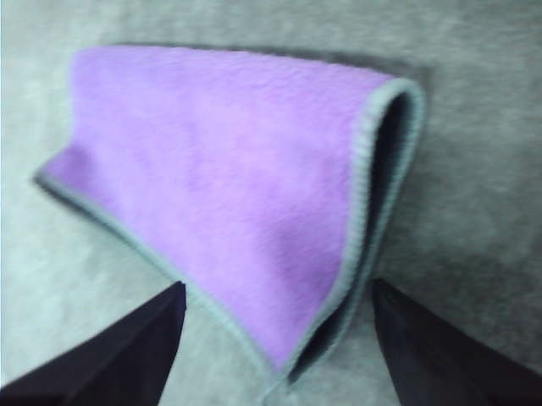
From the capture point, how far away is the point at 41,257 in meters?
0.348

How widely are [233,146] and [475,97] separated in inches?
3.71

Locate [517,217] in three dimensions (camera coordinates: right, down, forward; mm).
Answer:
(63, 4, 102)

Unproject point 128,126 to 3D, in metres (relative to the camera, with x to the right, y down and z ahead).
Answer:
(-0.091, -0.046, 0.232)

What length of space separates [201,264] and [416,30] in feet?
0.426

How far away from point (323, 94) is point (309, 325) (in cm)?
7.7

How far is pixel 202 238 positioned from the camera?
18.2 cm

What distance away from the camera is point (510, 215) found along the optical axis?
103 millimetres

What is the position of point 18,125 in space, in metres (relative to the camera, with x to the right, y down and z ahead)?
(-0.288, -0.085, 0.426)

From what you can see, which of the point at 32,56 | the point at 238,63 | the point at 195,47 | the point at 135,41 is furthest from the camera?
the point at 32,56

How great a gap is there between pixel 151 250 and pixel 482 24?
179 mm

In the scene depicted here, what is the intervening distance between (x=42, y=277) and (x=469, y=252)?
35.8 cm

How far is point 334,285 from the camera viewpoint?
0.413ft

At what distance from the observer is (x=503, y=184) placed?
104 millimetres

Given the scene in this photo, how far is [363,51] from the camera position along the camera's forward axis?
0.136m

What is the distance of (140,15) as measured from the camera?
25.0 cm

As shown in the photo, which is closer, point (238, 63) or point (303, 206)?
point (303, 206)

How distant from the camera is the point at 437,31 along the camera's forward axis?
0.119 meters

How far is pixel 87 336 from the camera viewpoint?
0.274 m

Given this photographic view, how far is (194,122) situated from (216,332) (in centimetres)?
10.1

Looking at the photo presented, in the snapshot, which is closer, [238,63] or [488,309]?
[488,309]

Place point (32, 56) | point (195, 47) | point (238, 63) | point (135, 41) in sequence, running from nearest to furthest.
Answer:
1. point (238, 63)
2. point (195, 47)
3. point (135, 41)
4. point (32, 56)

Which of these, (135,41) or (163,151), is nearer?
(163,151)
